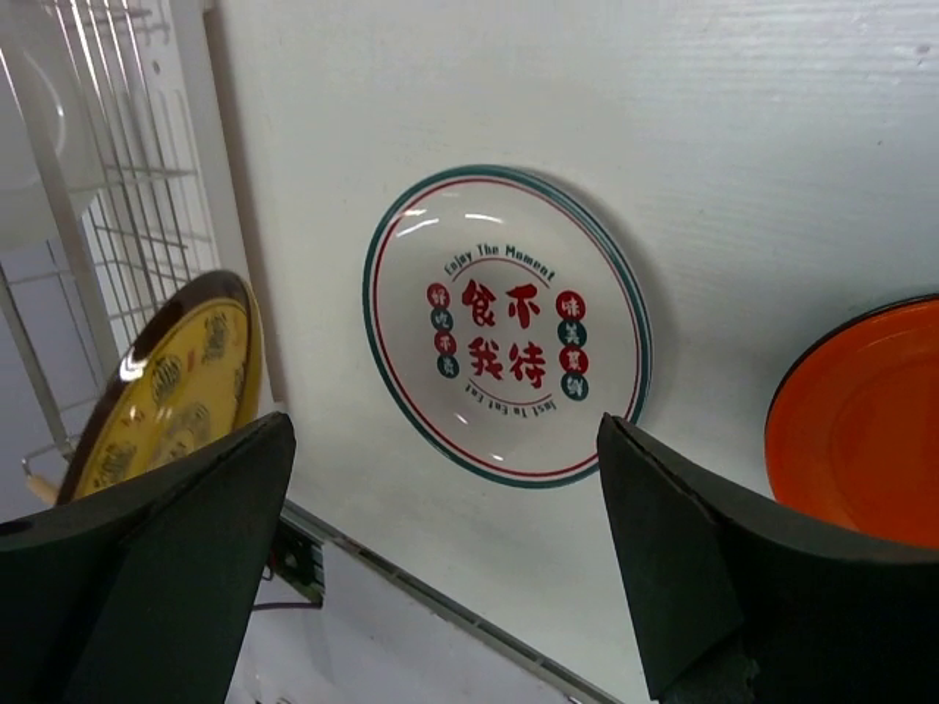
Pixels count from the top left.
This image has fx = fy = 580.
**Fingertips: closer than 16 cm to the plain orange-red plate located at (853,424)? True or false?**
False

